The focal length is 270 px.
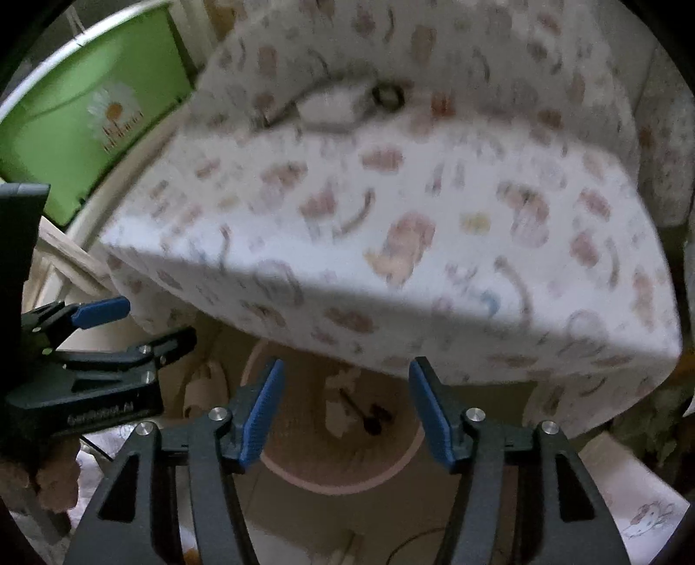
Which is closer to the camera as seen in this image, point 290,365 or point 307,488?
point 307,488

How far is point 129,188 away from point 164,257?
291 mm

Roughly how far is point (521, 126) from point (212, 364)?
2.291ft

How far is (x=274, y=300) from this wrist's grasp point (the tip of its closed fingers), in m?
0.062

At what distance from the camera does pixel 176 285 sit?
0.665ft

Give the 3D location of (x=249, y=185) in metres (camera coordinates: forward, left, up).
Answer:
(0.182, 0.074, 0.081)

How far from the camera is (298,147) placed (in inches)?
7.73

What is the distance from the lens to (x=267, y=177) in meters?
0.183

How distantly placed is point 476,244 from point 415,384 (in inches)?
3.06

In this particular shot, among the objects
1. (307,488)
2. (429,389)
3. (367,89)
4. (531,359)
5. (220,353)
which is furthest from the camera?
(220,353)

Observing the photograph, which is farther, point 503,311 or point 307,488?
point 307,488

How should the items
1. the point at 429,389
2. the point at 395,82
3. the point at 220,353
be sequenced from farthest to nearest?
the point at 220,353
the point at 395,82
the point at 429,389

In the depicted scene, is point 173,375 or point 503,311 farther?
point 173,375

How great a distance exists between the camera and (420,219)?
0.139 m

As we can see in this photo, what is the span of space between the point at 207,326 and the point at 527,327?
635 millimetres

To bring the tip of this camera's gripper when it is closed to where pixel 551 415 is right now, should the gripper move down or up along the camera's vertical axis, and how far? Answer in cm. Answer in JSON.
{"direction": "down", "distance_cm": 10.0}

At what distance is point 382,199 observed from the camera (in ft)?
0.493

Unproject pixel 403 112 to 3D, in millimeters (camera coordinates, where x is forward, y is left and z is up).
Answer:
(200, -51, 164)

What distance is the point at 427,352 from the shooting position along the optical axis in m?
0.158

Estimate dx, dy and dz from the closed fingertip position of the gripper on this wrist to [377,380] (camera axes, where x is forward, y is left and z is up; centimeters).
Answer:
(36.8, -5.7, -13.3)

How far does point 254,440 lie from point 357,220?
4.71 inches

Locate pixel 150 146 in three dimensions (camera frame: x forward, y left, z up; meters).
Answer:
(0.307, 0.332, 0.246)

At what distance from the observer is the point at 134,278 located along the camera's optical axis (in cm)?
29.4

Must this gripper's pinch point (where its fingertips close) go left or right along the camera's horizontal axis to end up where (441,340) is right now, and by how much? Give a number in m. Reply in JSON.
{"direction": "right", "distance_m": 0.049}

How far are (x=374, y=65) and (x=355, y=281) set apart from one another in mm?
236

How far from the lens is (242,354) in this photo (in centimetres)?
57.6

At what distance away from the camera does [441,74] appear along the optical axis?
0.183 meters
